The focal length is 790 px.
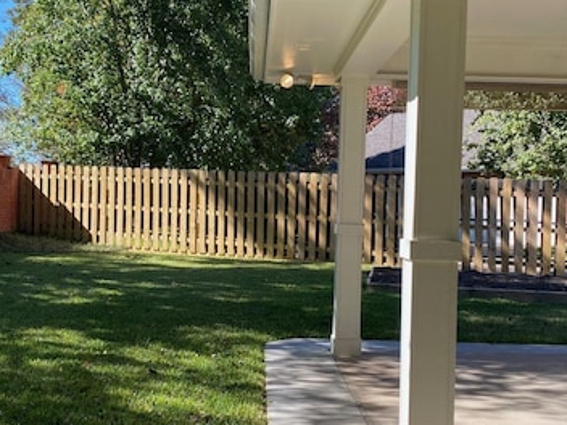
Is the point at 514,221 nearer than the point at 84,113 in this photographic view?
Yes

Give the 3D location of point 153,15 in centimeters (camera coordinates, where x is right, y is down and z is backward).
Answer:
(-186, -283, -1156)

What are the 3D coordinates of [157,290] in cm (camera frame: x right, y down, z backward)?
(-160, 99, -1002)

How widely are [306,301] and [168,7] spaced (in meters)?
5.04

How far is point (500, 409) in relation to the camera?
209 inches

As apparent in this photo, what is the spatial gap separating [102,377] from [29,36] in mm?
15913

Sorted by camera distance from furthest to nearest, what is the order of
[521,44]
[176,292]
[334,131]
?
[334,131]
[176,292]
[521,44]

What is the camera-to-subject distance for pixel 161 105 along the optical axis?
1884cm

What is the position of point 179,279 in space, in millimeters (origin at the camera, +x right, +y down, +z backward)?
(-1485, 958, -11311)

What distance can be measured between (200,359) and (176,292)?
3.73 meters

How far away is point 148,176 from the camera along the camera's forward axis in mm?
15931

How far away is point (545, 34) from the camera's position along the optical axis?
20.9ft

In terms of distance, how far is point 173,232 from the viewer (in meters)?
15.8

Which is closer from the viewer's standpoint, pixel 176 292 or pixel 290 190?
pixel 176 292

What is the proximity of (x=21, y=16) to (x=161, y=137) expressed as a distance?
912 cm

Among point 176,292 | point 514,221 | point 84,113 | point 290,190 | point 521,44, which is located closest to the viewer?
point 521,44

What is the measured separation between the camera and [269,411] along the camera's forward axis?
508cm

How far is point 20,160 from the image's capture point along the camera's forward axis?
92.7ft

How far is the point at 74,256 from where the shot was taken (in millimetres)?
13798

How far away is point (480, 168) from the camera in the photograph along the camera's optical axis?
68.3 feet

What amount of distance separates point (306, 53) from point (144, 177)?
992cm

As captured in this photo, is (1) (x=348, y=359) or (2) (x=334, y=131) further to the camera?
(2) (x=334, y=131)

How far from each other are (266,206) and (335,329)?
883 centimetres
